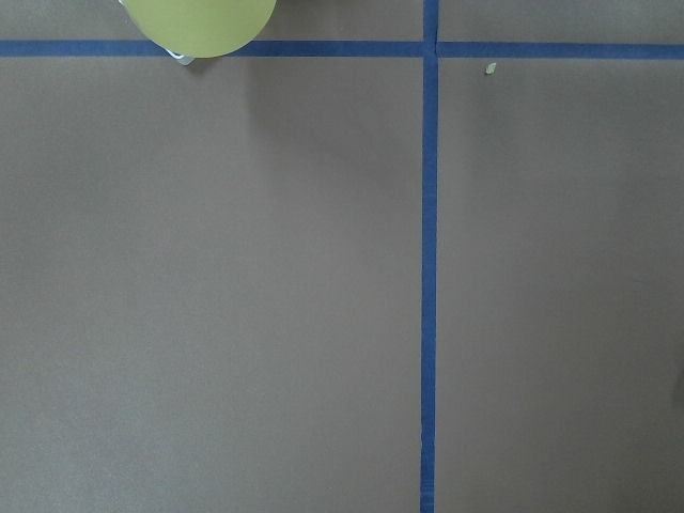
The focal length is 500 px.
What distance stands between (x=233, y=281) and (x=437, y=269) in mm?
136

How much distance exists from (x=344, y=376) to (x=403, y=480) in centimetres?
8.6

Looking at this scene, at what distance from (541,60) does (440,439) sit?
0.26 m

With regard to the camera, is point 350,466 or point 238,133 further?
point 350,466

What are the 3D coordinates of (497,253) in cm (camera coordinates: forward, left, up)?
(33.4, -10.4, 0.4)

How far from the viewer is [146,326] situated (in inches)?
12.92

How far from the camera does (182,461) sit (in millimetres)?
339

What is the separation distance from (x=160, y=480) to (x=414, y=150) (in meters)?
0.28

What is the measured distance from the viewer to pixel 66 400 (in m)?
0.33

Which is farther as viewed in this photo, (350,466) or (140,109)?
(350,466)

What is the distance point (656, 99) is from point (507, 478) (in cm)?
27.7

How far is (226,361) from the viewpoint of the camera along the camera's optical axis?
333 millimetres

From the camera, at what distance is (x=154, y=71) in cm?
31.1

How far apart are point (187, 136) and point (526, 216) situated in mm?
227

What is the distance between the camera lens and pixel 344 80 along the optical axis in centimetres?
31.7

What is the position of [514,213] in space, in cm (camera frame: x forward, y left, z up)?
(33.1, -11.5, 3.1)

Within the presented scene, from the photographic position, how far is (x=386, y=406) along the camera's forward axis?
342 mm

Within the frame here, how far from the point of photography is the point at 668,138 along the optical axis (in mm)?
331

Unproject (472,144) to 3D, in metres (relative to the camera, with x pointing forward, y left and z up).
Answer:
(0.325, -0.085, 0.075)

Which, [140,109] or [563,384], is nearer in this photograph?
[140,109]

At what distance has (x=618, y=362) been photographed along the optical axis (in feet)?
1.13
